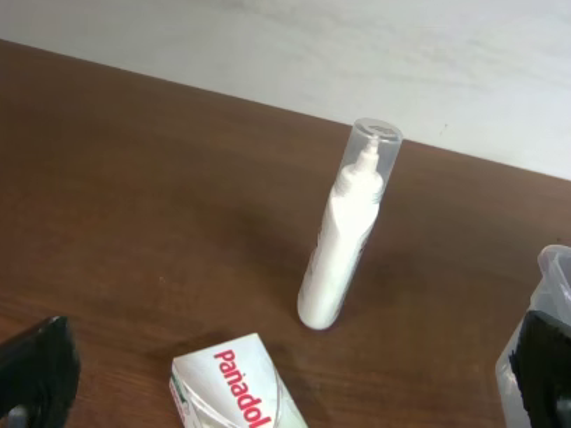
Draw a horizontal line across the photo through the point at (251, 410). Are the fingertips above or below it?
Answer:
above
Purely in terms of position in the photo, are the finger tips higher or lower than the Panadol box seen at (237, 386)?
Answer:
higher
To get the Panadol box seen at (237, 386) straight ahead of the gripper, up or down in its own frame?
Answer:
down
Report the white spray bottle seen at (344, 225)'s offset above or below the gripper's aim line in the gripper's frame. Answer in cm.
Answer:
7.0 down
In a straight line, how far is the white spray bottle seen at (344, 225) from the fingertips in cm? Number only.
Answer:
17.2
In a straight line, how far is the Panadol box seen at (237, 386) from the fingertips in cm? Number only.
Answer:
15.7
